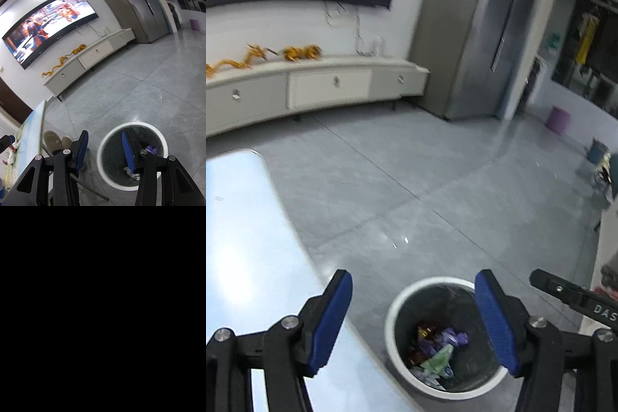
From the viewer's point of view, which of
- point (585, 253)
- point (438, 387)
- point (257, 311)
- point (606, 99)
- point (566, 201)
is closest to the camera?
point (257, 311)

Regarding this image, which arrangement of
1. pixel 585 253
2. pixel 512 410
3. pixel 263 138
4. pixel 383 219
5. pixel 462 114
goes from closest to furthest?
1. pixel 512 410
2. pixel 383 219
3. pixel 585 253
4. pixel 263 138
5. pixel 462 114

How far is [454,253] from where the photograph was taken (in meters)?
0.89

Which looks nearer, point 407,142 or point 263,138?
point 263,138

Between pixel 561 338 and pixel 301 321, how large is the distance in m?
0.09

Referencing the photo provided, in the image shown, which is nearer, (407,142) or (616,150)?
(407,142)

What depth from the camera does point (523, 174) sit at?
1590 mm

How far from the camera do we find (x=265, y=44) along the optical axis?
1050 millimetres

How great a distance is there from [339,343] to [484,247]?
2.808 feet

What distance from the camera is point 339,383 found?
144 millimetres

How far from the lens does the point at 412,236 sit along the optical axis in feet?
2.99

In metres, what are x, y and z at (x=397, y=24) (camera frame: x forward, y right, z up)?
(1.630, -0.125, 1.490)

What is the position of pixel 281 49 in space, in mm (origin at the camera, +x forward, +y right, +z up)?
(1152, -814, 975)

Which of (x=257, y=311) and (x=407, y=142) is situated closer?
(x=257, y=311)

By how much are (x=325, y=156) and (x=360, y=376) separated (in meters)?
1.17

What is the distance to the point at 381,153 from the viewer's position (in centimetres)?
132.0

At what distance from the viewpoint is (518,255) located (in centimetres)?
95.7

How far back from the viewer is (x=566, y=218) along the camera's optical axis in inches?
51.34

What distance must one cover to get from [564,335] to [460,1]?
211.6 centimetres

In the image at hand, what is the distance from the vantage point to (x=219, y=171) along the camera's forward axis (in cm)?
27.7

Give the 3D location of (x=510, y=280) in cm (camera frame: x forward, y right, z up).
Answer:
(84.4, 36.7, -27.9)

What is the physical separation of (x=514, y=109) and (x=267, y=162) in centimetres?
264.7

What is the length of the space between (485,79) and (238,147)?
78.67 inches
